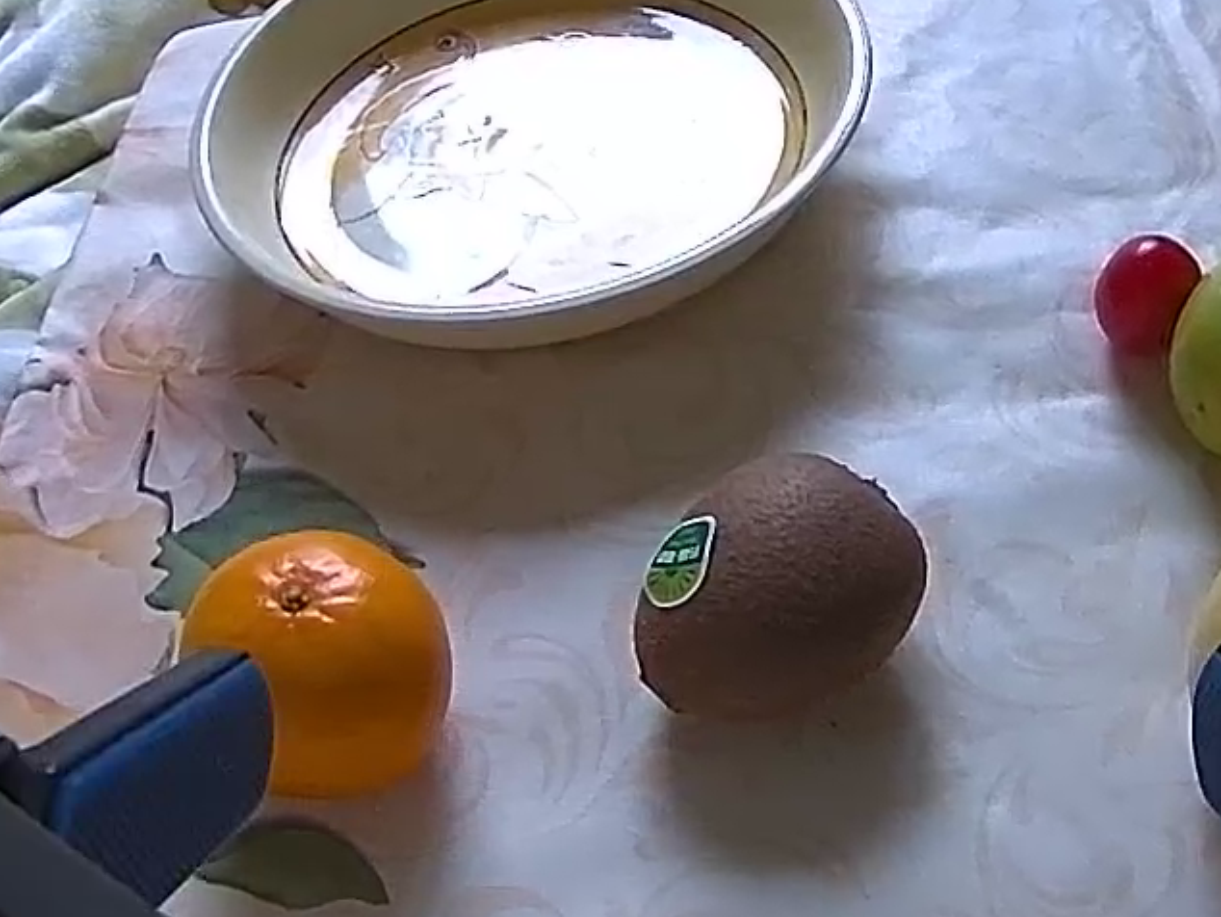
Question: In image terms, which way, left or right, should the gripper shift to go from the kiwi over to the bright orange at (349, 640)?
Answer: Left

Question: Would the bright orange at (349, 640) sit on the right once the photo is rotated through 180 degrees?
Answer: Yes

